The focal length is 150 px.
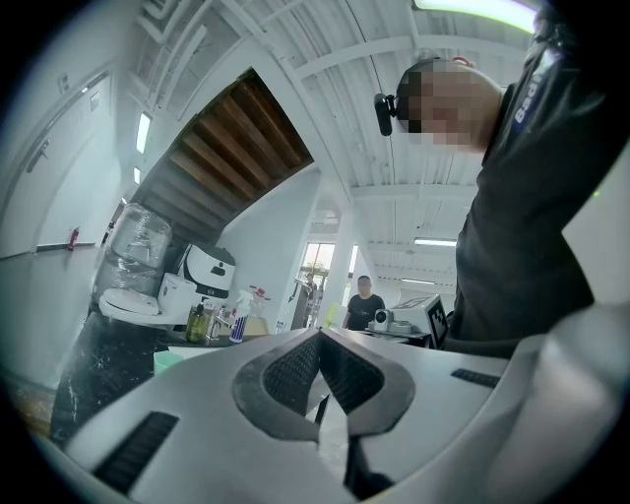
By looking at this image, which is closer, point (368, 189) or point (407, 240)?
point (368, 189)

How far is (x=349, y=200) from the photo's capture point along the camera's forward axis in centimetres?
214.2

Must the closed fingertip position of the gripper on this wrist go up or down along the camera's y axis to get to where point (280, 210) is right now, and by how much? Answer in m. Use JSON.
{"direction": "up", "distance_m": 0.588}

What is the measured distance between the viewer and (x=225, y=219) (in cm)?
203.7

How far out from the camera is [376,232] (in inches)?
124.49

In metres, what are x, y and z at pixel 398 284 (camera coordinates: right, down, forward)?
(2.746, 1.116, 4.575)

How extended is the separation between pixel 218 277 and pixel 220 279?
4.5 centimetres

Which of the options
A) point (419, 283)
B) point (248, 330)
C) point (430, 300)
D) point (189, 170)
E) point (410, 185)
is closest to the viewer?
point (430, 300)

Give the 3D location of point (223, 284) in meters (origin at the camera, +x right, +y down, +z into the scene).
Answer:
(-1.020, 0.366, 1.467)

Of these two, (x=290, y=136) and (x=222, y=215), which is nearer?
(x=290, y=136)

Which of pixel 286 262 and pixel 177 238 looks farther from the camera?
pixel 177 238

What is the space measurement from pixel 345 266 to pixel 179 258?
2118 mm

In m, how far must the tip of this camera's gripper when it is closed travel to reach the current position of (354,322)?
1.913

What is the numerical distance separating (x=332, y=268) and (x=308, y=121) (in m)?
1.845

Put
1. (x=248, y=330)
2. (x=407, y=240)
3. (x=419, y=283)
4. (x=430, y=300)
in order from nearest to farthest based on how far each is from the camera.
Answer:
(x=430, y=300) < (x=248, y=330) < (x=407, y=240) < (x=419, y=283)

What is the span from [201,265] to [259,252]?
0.645 meters

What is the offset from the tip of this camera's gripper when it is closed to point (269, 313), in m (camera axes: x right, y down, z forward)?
(-0.456, 0.532, 1.205)

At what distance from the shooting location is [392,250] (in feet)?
10.881

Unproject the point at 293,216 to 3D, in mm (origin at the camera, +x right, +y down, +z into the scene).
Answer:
(-261, -414, 1675)

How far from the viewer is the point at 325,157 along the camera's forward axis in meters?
1.537

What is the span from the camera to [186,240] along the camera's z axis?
1.911m

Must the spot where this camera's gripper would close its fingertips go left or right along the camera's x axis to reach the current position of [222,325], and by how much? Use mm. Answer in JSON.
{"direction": "left", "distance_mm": 429}

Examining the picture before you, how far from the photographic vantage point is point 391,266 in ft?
14.219

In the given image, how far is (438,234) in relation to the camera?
2478 mm

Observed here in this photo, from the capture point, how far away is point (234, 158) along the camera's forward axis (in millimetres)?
1482

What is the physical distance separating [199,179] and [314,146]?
1451mm

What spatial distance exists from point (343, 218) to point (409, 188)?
3.576ft
